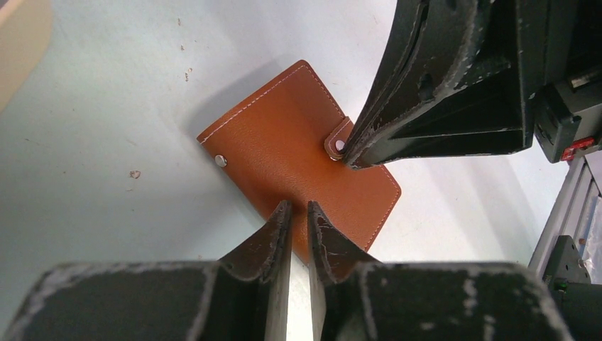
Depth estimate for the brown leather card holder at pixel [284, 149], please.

15.7 cm

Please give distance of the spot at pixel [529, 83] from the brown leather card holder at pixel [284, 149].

10.4 cm

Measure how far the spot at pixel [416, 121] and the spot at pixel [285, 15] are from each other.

12.9 cm

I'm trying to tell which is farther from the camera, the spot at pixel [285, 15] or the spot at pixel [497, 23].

the spot at pixel [285, 15]

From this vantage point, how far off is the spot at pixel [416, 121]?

12.5 cm

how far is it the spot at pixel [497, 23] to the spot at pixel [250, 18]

15.0 cm

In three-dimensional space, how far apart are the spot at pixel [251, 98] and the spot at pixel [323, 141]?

4.5 cm

